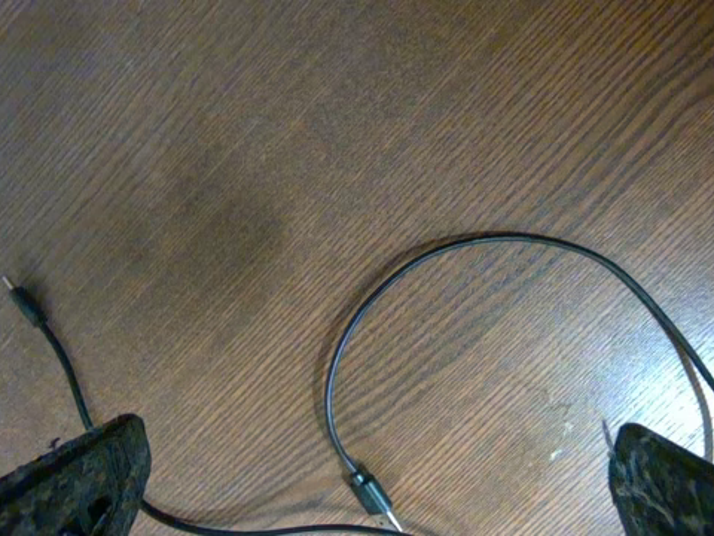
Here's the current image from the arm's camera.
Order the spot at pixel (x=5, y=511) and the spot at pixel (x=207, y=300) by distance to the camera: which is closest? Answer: The spot at pixel (x=5, y=511).
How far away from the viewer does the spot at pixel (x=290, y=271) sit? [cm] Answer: 23.6cm.
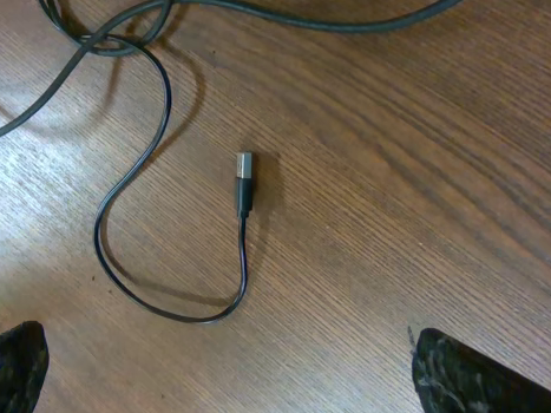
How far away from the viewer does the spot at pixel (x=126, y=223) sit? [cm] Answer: 22.3cm.
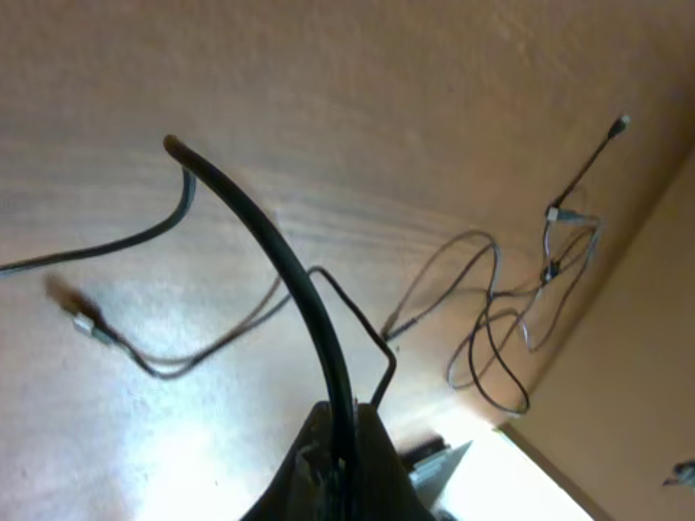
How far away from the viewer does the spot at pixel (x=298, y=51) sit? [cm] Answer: 22.9cm.
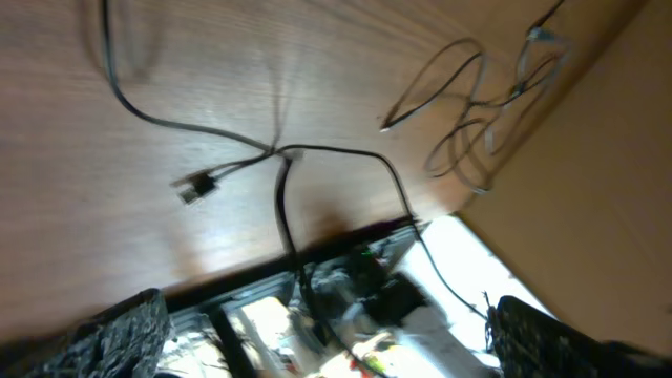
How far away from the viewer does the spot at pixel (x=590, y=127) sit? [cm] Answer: 78.0cm.
